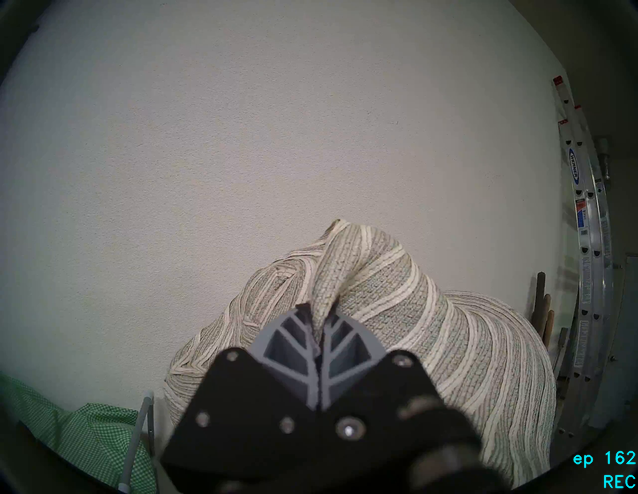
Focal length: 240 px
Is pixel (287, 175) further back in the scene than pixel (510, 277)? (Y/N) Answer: N.
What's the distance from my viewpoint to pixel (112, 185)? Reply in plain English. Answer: The range from the camera to pixel (112, 185) is 41.8 cm.
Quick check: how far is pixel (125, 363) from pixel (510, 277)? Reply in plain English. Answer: Going straight from pixel (125, 363) to pixel (510, 277) covers 122.2 cm.
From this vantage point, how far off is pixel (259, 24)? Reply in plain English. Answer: The estimated depth of pixel (259, 24) from the camera is 50.9 cm.
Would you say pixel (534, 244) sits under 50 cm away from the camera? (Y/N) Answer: N.
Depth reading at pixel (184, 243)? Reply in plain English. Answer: The estimated depth of pixel (184, 243) from the camera is 47.0 cm.
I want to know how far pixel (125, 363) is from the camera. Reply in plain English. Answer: Seen from the camera, pixel (125, 363) lies at a depth of 42.4 cm.
